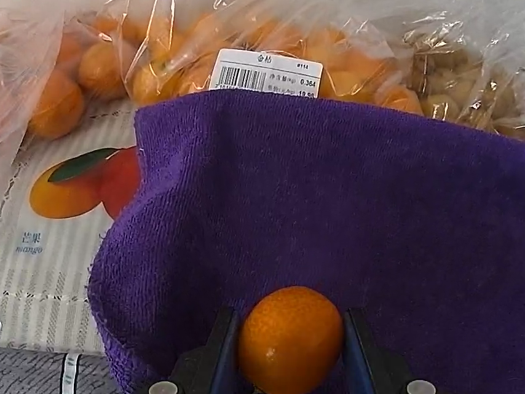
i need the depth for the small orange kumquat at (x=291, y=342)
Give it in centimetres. 10.1 cm
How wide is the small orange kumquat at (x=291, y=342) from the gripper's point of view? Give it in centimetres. 3.4 cm
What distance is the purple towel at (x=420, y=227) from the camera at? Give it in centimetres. 16.8 cm
